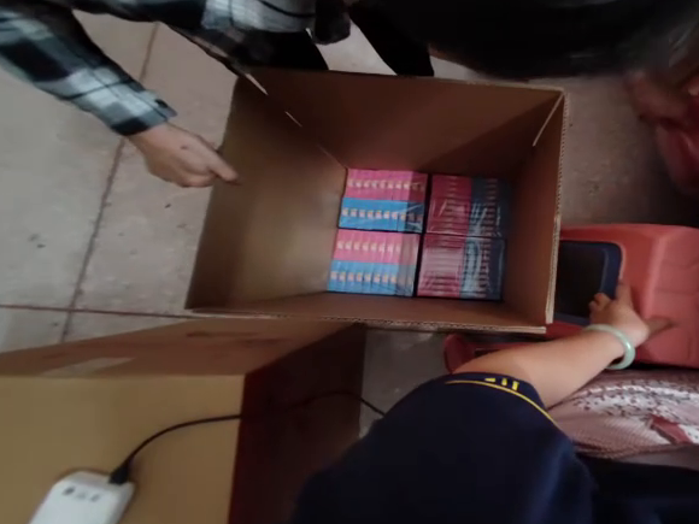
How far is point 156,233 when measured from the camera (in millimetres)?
1338

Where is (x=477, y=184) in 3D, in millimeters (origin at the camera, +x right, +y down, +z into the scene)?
(310, -257, 896)

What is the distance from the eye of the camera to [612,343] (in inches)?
15.01

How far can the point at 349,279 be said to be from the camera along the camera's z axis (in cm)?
95.9

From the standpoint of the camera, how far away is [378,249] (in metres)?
0.938

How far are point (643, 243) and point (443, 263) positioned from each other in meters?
0.477

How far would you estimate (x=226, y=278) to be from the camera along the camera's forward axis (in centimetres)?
58.6

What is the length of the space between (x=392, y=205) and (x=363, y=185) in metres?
0.097

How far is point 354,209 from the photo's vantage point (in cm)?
95.0

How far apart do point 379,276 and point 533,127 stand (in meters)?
0.555

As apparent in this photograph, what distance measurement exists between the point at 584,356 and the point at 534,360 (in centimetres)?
8.2

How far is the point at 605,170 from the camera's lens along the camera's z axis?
0.928 meters

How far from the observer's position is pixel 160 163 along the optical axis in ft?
1.672

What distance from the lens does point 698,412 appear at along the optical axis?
0.314 m

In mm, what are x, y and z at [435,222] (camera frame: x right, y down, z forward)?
(199, -122, 878)

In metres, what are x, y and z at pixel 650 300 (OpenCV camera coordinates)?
(0.408, 0.075, 0.443)
